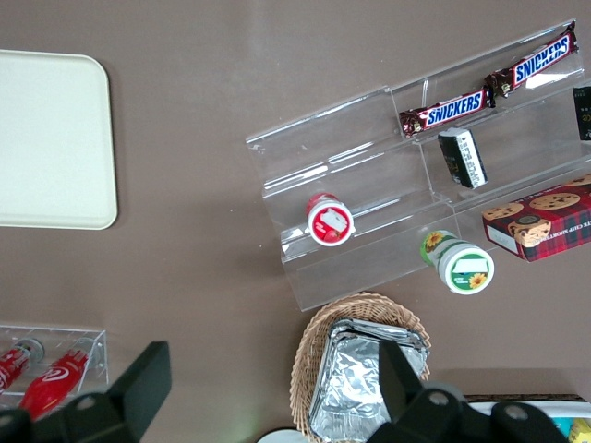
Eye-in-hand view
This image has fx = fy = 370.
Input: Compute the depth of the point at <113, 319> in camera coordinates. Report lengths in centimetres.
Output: About 63.5 centimetres.
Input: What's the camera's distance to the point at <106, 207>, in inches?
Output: About 22.9 inches.
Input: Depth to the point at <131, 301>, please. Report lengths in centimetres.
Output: About 62.8 centimetres.
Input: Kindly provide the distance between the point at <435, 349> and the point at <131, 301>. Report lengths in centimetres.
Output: About 53.9 centimetres.
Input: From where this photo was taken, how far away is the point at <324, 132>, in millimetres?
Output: About 558 millimetres.
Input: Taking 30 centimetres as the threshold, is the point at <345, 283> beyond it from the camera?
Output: Yes.
